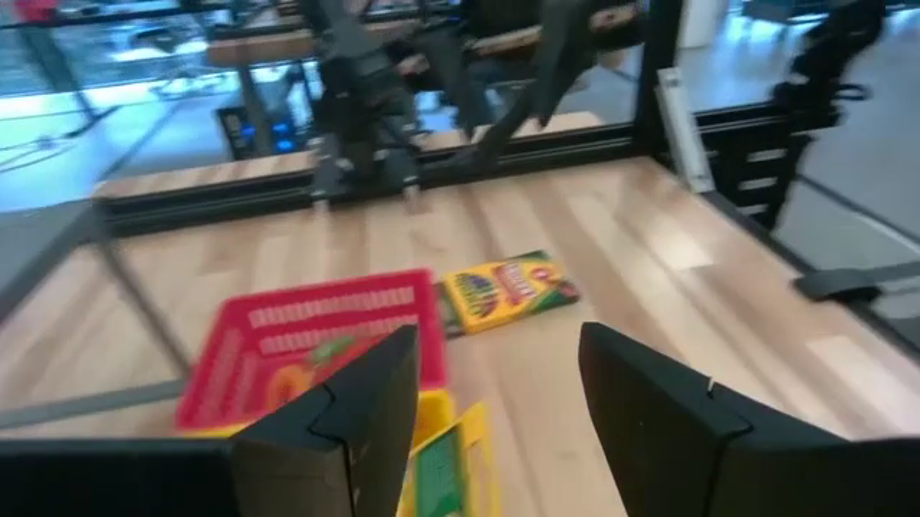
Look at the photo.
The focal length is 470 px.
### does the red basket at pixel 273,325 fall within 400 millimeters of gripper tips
yes

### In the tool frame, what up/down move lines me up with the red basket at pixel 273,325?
down 108 millimeters

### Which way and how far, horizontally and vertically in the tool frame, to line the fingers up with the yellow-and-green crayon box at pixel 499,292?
right 19 millimeters, down 101 millimeters

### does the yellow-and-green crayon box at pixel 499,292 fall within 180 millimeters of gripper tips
no

